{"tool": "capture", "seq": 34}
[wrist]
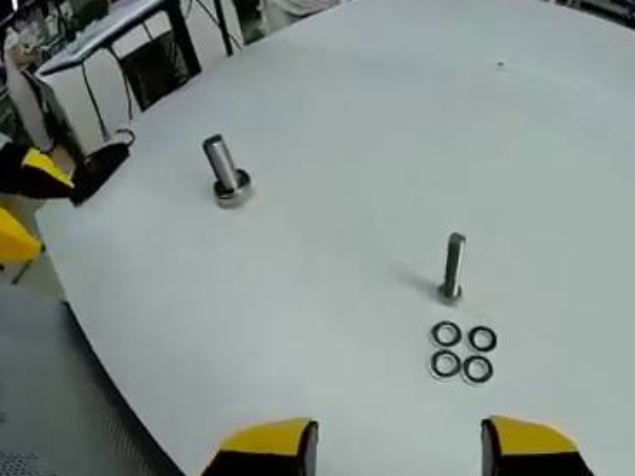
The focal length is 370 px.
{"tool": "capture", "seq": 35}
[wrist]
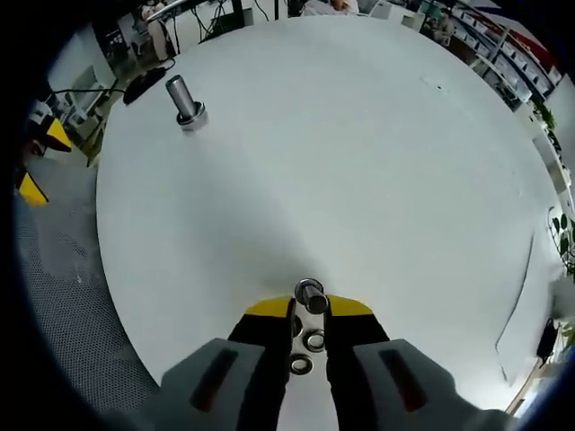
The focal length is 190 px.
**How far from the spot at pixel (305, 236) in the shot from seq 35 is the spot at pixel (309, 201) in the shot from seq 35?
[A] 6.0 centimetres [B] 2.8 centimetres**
B

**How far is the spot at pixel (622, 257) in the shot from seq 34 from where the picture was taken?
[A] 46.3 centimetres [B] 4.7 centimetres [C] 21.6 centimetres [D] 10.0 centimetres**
C

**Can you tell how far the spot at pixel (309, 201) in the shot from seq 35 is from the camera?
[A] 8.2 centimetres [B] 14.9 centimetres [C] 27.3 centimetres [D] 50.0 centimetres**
B

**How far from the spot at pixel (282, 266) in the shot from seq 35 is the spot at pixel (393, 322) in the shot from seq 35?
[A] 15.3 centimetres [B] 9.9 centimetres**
B

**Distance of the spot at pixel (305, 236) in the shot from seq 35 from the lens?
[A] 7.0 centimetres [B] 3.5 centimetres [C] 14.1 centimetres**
C

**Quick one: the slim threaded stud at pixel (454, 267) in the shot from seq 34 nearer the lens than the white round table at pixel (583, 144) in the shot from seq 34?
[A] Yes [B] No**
A

